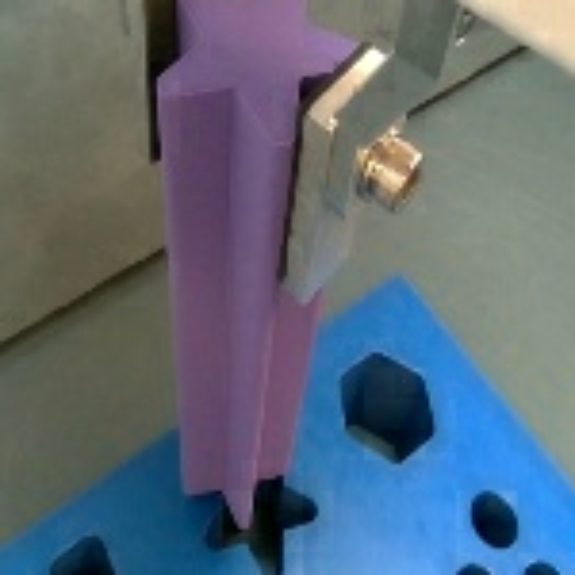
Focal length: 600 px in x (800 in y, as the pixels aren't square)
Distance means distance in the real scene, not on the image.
Query: What's the spatial distance between point (132, 381) and point (239, 189)? Tell me briefly.
Result: Somewhere around 21 cm.
Query: Of point (216, 24) and point (208, 343), is the latter farther from the camera?
Result: yes
Query: Work out how far point (243, 488) is from point (208, 343). Tell me briefly.
Result: They're about 5 cm apart.
Query: How far is point (182, 369) from where the picture was taken? Tell me briefly.
Result: It's 17 cm away.
